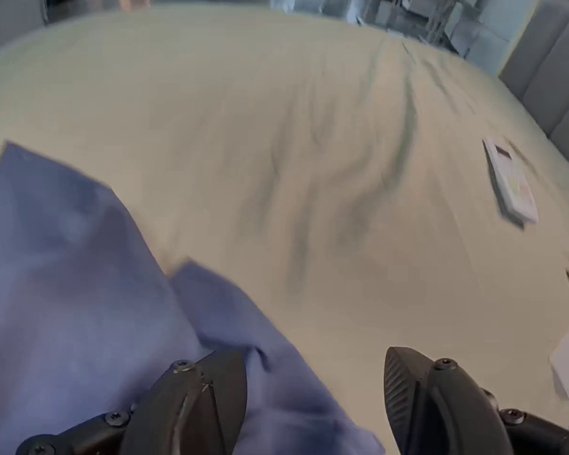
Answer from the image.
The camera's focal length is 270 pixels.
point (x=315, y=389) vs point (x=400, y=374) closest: point (x=400, y=374)
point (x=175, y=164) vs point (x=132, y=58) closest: point (x=175, y=164)
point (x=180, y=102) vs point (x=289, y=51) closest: point (x=180, y=102)
